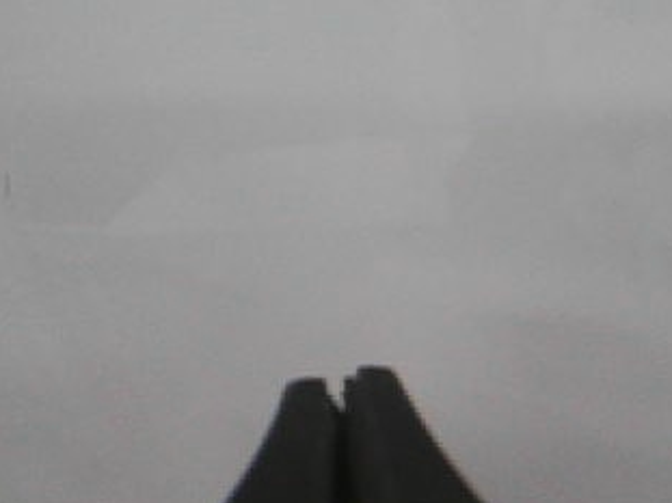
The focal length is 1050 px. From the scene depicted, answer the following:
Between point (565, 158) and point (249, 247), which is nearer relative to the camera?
point (565, 158)

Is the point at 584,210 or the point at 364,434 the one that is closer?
the point at 364,434

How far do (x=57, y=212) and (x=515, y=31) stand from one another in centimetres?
12.0

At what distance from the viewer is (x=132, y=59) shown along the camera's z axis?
0.20 metres

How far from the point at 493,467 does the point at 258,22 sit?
0.10 m

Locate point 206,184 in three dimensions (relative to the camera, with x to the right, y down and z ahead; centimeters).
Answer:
(-2.6, -1.3, 20.8)

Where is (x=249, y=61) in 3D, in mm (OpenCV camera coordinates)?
(-15, -34, 185)

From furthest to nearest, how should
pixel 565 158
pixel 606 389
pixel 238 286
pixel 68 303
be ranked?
pixel 68 303 > pixel 238 286 > pixel 606 389 > pixel 565 158

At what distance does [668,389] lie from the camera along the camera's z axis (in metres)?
0.19

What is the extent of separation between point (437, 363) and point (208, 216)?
0.178 feet

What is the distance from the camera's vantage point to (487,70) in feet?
0.54

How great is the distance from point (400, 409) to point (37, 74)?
136mm

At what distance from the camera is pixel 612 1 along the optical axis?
0.490 ft

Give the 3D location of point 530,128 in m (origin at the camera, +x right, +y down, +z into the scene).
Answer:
(0.031, -0.020, 0.168)

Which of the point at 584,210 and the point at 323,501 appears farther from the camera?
the point at 584,210

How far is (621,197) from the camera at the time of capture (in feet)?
0.55

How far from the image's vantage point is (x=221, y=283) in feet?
0.74

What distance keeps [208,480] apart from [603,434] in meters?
0.11

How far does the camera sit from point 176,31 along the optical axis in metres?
0.19

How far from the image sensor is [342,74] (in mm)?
178

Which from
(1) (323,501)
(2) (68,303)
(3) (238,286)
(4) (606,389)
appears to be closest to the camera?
(1) (323,501)

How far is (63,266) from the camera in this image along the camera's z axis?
0.25 metres

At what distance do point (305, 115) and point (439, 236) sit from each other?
0.03 m
